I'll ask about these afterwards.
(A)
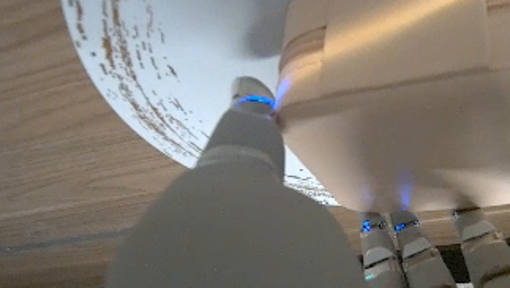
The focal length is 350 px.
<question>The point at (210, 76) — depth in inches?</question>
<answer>6.9 in</answer>
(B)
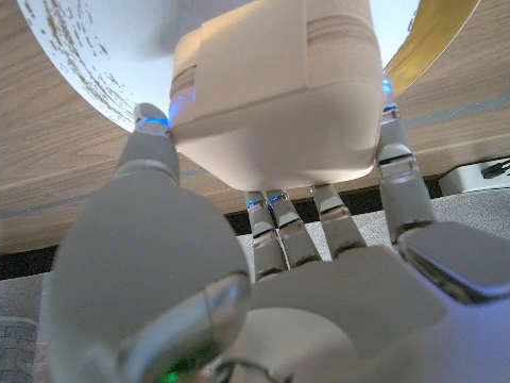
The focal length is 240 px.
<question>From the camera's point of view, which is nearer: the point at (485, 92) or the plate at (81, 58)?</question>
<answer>the plate at (81, 58)</answer>
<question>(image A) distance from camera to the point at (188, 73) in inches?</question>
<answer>6.9 in</answer>
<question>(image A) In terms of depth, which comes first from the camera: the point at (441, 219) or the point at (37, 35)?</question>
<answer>the point at (37, 35)</answer>
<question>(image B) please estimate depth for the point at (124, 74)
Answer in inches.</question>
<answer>6.7 in</answer>
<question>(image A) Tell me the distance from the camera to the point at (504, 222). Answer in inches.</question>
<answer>14.0 in</answer>
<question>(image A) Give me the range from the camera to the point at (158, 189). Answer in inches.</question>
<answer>12.1 in</answer>
